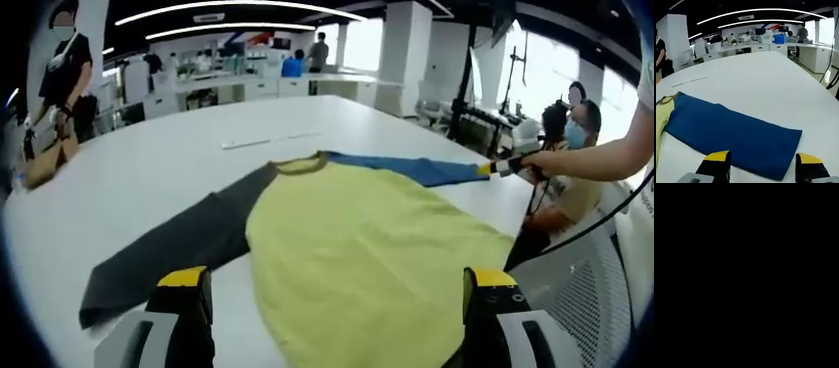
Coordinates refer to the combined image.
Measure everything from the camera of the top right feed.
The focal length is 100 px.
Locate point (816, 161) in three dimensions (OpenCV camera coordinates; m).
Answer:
(0.061, 0.062, 0.061)

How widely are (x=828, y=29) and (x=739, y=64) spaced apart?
4.493 meters

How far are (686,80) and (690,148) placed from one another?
540 millimetres

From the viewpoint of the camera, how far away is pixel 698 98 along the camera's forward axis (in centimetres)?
31.3

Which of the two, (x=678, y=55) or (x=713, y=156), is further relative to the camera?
(x=678, y=55)

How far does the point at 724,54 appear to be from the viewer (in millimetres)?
2734

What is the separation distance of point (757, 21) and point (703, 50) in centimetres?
436.7

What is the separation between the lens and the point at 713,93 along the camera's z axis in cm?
32.4

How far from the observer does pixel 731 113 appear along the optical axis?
0.215 meters

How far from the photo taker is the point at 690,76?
0.633m

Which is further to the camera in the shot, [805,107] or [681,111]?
[681,111]

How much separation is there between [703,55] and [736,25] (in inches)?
164.54

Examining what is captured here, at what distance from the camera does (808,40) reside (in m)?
2.964

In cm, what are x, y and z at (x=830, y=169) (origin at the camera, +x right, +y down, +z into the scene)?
(10.8, 10.1, 7.4)

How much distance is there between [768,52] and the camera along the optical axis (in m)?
0.858

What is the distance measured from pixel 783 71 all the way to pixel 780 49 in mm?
2029

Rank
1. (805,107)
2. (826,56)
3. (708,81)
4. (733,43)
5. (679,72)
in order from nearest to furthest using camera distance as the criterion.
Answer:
(805,107), (708,81), (679,72), (826,56), (733,43)

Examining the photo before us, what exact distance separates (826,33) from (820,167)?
4.849 metres

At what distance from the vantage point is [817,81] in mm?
301

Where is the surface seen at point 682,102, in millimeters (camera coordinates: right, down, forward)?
(-221, 31, 301)

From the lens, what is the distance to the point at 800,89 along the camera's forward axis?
0.267 m

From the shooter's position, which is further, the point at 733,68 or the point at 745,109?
the point at 733,68

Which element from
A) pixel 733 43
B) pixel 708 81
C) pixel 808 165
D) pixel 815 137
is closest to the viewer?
pixel 808 165
